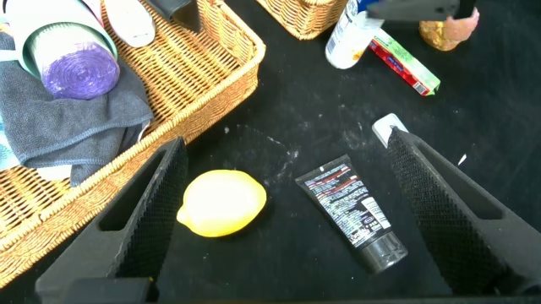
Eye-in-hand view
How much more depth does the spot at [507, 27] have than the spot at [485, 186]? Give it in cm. ~11.5 cm
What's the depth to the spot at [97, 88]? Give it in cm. ~27.0 cm
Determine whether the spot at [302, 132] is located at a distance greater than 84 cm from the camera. no
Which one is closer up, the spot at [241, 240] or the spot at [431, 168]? the spot at [431, 168]
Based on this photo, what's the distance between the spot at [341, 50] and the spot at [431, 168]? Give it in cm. ~31.0 cm
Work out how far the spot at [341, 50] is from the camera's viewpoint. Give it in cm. ~36.5 cm
